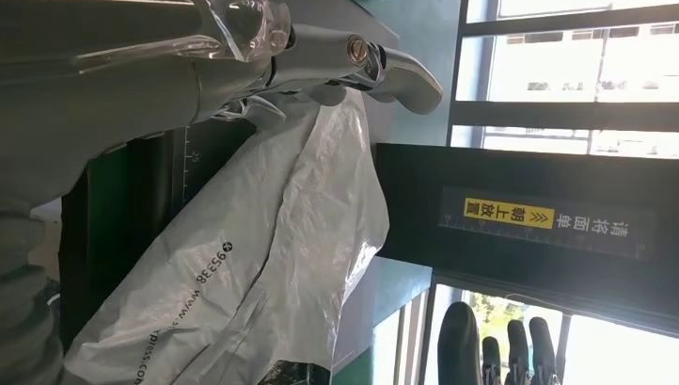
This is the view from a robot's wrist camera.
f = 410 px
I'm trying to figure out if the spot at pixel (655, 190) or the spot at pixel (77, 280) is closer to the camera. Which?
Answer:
Out of the spot at pixel (655, 190) and the spot at pixel (77, 280), closest to the camera is the spot at pixel (77, 280).
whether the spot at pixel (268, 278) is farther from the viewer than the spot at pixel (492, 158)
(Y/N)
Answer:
N
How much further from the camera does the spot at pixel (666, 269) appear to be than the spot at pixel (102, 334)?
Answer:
The depth of the spot at pixel (666, 269) minus the depth of the spot at pixel (102, 334) comes out to 14.2 cm.
